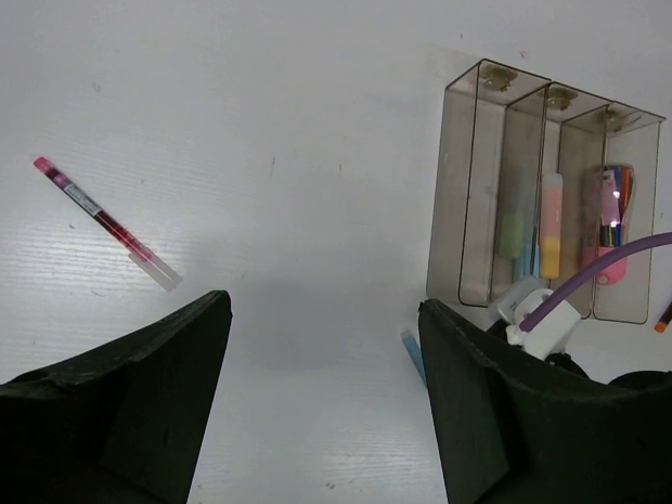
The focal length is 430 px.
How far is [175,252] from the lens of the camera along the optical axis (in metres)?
0.360

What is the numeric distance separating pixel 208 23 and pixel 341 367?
33.4cm

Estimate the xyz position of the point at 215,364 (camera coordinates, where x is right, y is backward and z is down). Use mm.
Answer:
(-38, -135, 36)

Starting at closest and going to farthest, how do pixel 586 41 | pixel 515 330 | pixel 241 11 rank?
pixel 515 330
pixel 241 11
pixel 586 41

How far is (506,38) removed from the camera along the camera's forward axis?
0.474 m

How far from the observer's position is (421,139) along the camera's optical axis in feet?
1.429

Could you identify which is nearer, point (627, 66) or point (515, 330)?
point (515, 330)

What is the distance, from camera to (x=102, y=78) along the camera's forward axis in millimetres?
347

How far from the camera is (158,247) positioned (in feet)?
1.167

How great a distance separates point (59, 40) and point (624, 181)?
1.828 ft

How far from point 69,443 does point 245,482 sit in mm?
356

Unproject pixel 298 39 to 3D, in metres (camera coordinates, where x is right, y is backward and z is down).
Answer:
(-0.035, -0.399, -0.199)

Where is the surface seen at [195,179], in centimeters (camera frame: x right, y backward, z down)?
(-12.1, -36.6, -6.2)

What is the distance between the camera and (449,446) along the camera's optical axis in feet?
0.350

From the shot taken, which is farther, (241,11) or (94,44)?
(241,11)

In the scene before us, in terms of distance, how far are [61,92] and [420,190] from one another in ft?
1.066

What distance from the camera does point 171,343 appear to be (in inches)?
3.95

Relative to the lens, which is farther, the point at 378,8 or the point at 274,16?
the point at 378,8

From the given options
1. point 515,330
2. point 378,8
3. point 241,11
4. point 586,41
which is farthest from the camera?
point 586,41

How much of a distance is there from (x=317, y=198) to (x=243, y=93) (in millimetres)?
114

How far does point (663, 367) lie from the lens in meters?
0.533

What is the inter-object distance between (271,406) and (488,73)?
1.233 ft

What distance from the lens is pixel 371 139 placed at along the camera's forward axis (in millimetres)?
418
